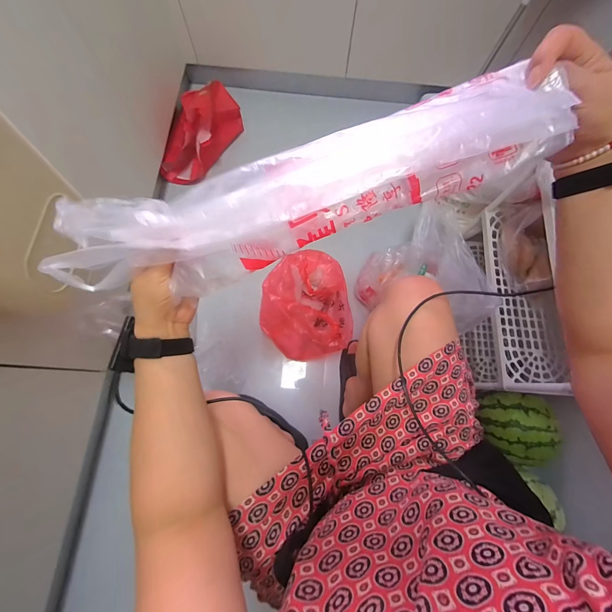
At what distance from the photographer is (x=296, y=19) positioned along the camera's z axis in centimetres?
104.0

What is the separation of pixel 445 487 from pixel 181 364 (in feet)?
1.14

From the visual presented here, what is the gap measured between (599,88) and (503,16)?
0.94 m

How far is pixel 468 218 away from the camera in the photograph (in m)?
0.96

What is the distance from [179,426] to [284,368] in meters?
0.67

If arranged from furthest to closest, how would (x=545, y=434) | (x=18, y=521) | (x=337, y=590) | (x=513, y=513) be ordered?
(x=545, y=434) > (x=18, y=521) > (x=513, y=513) > (x=337, y=590)

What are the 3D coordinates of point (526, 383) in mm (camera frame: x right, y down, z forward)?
(533, 187, 686)

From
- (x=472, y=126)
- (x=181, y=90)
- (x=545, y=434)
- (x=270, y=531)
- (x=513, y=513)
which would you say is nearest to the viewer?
(x=472, y=126)

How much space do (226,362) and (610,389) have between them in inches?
31.78

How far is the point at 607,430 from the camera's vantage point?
0.873 ft

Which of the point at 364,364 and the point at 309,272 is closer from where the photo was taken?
the point at 364,364

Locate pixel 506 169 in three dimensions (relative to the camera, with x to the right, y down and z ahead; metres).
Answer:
(0.189, -0.129, 0.269)

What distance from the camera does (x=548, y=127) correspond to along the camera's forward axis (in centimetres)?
25.0

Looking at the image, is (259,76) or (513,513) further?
(259,76)

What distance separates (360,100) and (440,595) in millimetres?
1477

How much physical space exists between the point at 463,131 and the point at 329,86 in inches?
48.01

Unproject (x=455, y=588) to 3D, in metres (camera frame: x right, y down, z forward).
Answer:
(0.124, 0.234, 0.235)

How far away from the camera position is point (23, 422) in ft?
1.90

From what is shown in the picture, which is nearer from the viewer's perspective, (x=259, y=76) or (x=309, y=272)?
(x=309, y=272)

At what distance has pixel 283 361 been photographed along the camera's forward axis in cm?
99.0

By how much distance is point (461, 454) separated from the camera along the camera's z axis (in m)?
0.47

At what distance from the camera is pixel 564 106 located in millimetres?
242

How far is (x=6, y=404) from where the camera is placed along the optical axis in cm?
53.6
